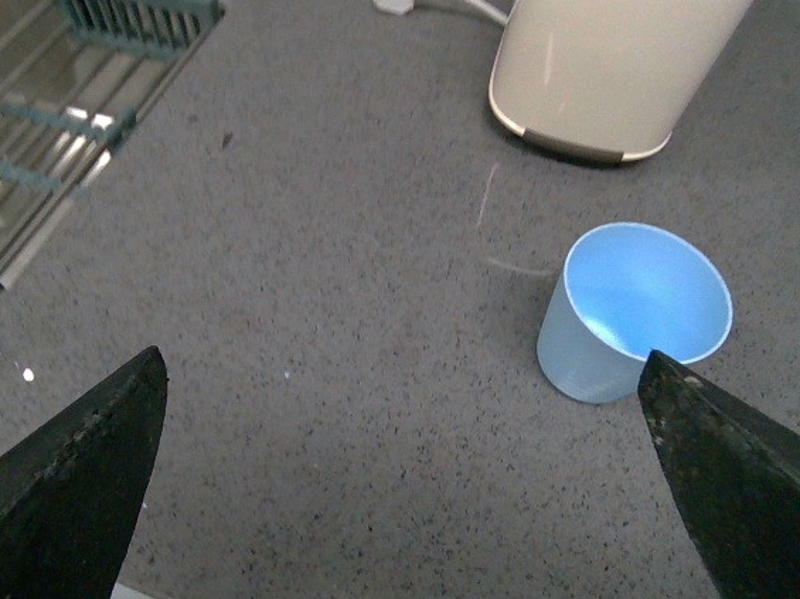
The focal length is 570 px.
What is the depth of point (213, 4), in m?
0.542
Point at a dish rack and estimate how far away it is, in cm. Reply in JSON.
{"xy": [4, 153], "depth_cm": 49.2}
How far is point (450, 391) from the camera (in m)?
0.327
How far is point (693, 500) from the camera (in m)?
0.087
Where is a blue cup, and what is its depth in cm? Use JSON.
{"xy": [637, 291], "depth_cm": 31.3}
